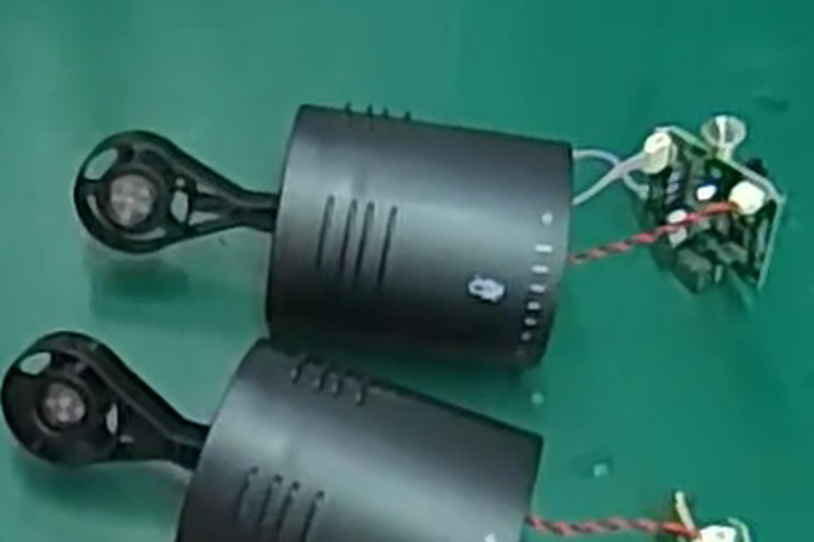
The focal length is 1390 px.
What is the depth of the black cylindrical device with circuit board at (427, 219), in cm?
33.5
